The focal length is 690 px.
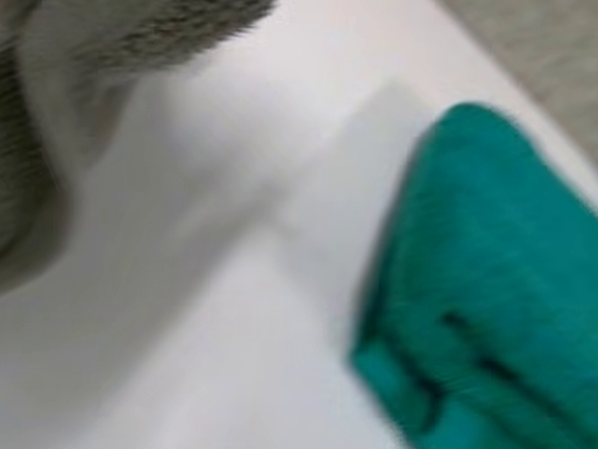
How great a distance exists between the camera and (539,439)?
24.9 cm

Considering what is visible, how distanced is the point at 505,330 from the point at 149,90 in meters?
0.157

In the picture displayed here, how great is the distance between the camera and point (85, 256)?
211mm

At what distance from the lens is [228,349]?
0.759 feet

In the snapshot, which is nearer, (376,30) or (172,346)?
(172,346)

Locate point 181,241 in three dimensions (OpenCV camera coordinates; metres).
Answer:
(-0.041, 0.006, 0.241)

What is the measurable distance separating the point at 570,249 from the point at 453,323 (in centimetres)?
11.9

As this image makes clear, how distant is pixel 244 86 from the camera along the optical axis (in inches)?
12.42

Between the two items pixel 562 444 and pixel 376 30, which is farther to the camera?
pixel 376 30

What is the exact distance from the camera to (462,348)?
0.807 feet

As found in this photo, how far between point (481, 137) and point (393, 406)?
14.9 centimetres

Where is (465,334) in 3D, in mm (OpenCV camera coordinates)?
(54, 36, 243)

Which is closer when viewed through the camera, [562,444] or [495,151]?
[562,444]

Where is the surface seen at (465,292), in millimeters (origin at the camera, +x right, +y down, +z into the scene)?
(54, 22, 238)

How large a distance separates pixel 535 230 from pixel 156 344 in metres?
0.183

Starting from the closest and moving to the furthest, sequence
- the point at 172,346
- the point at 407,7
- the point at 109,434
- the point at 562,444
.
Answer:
the point at 109,434 → the point at 172,346 → the point at 562,444 → the point at 407,7

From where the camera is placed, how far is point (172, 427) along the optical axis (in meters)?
0.203

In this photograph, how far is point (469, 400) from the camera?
0.251m

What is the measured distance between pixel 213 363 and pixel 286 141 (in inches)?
4.90

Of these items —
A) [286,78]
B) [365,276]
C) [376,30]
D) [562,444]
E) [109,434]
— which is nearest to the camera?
[109,434]

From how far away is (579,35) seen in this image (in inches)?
22.58

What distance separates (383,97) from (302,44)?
0.061 m

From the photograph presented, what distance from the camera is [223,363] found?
227mm
